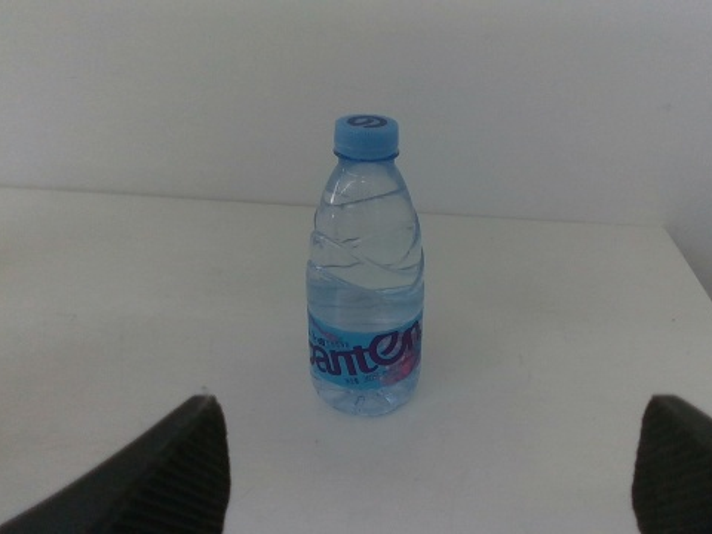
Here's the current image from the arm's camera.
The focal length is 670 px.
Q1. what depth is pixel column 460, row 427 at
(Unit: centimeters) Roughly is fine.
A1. 38 centimeters

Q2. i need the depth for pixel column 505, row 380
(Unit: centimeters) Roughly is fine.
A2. 42 centimeters

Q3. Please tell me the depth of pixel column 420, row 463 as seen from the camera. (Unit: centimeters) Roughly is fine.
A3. 35 centimeters

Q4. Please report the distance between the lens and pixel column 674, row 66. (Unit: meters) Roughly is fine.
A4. 0.56 meters

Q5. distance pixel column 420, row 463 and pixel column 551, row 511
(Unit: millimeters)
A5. 69 millimeters

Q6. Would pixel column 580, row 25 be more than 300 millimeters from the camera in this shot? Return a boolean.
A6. True

